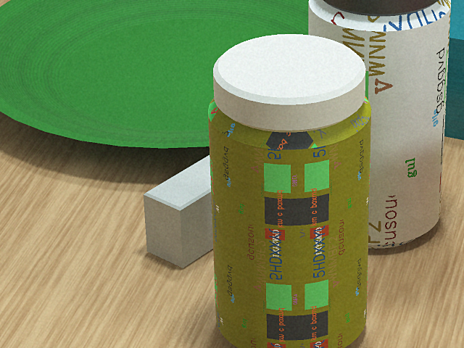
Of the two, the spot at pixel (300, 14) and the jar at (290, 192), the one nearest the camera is the jar at (290, 192).
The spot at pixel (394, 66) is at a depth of 26.0 inches.
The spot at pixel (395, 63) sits 26.0 inches from the camera.
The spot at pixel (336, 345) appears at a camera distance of 25.0 inches.
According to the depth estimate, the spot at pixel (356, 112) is 23.5 inches from the camera.
